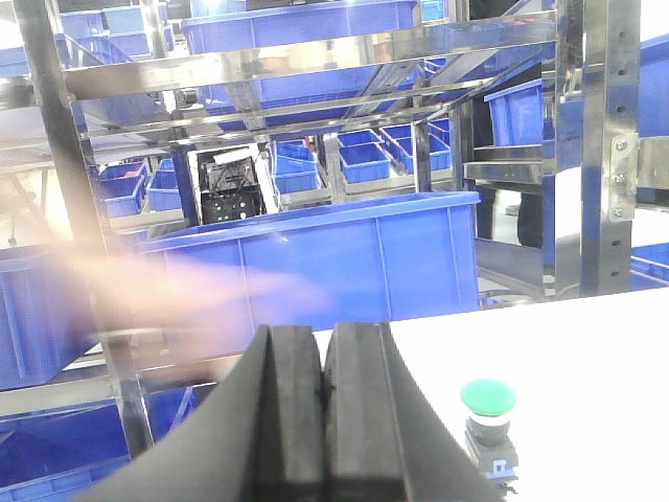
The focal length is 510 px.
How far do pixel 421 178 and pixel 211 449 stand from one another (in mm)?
1396

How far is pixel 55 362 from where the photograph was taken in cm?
70.8

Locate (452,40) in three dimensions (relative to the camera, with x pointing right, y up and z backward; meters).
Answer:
(0.161, 0.233, -0.643)

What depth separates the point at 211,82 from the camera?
63.6 cm

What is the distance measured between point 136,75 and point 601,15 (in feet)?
1.958

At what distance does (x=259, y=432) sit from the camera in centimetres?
8.0

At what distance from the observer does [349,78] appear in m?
0.942

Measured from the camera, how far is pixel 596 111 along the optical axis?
70.2 cm

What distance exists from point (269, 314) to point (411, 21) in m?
0.671

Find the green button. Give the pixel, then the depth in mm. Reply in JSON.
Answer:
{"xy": [488, 402], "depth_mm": 352}

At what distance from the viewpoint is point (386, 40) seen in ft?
2.093

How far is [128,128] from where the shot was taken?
90.1 centimetres

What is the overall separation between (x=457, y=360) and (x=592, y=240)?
367mm

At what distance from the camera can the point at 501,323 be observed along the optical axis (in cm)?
58.9

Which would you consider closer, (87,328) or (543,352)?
(543,352)

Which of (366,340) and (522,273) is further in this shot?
(522,273)

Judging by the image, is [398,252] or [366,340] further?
[398,252]

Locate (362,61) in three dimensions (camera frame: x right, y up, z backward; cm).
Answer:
(4.9, 20.8, -64.3)
